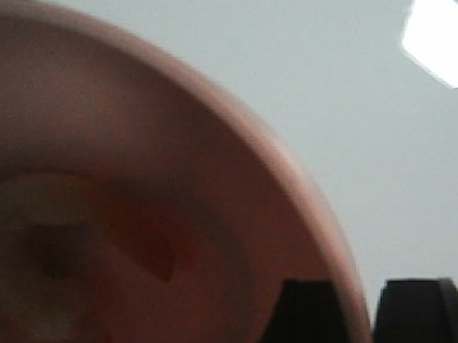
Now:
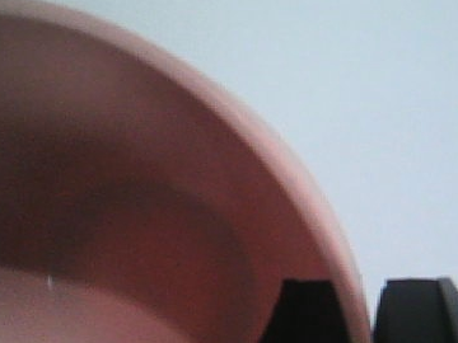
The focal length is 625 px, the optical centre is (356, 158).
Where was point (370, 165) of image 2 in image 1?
out of view
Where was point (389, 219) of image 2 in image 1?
out of view
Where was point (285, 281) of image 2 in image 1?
on the gripper
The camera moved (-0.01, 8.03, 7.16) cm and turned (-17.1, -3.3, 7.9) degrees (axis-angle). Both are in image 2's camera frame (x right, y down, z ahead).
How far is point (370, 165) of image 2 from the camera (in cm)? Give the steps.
Match in image 1: out of view, so can't triangulate
Depth ≈ 36.2 cm
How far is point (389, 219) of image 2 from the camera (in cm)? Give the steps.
Match in image 1: out of view, so can't triangulate
Depth ≈ 36.5 cm
